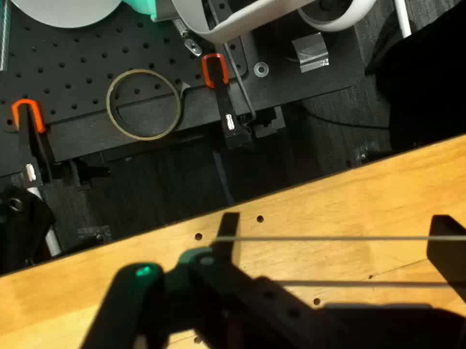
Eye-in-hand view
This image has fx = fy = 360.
The z-distance from the camera to the tape roll near (112, 113) is 41 centimeters.
To grasp the tape roll near (112, 113), the gripper must open about 8 centimeters.
